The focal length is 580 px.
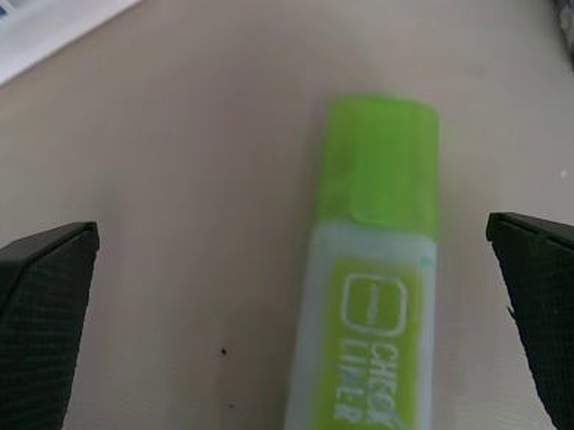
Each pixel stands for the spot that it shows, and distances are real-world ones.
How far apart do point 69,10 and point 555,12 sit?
136 mm

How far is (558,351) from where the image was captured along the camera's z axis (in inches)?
3.30

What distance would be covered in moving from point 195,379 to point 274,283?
0.026 metres

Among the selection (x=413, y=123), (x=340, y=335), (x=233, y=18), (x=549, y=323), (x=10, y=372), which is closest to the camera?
(x=10, y=372)

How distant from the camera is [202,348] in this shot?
118mm

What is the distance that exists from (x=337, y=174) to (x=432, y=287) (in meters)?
0.030

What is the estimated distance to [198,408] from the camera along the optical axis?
11.3 centimetres

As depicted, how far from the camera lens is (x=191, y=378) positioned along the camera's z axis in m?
0.115

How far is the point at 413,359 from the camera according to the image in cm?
10.6

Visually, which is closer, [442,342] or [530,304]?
[530,304]

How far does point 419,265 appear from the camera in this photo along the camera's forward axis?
114mm

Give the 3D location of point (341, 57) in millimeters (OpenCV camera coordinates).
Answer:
(15, -42, 155)

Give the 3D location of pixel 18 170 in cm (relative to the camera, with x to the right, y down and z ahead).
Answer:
(-6.6, -1.1, 13.7)

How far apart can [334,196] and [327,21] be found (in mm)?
64

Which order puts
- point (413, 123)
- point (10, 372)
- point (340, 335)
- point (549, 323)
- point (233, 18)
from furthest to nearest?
point (233, 18) → point (413, 123) → point (340, 335) → point (549, 323) → point (10, 372)

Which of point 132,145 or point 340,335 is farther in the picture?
point 132,145

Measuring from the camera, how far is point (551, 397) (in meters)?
0.086

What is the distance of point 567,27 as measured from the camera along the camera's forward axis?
0.162 metres

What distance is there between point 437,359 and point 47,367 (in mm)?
76

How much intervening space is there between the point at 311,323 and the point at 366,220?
0.024m

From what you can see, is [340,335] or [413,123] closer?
[340,335]

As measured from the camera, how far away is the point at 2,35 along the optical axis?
13.7 centimetres

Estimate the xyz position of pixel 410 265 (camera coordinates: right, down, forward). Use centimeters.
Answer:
(2.4, 1.0, 11.3)
